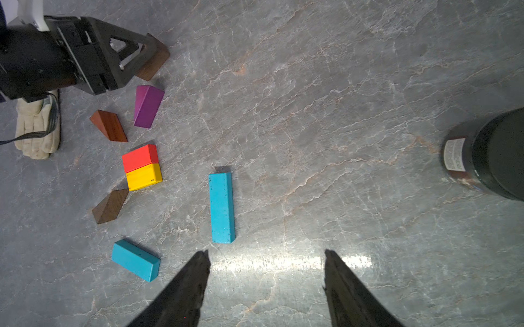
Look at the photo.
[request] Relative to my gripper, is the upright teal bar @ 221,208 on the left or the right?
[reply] left
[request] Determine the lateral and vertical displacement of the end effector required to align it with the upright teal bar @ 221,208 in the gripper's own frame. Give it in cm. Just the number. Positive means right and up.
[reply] -5.7, -8.1
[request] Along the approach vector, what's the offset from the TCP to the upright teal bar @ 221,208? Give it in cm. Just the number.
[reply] 13.7
